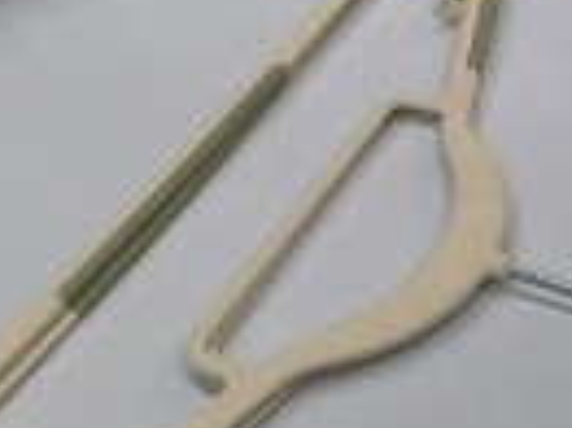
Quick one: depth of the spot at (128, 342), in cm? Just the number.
30.4
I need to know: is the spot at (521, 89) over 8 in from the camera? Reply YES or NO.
YES
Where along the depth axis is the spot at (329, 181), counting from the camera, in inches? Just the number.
13.8
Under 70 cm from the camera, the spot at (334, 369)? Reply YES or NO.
YES
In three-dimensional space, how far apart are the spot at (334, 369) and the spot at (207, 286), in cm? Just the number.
5.6
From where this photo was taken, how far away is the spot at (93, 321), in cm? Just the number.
31.3
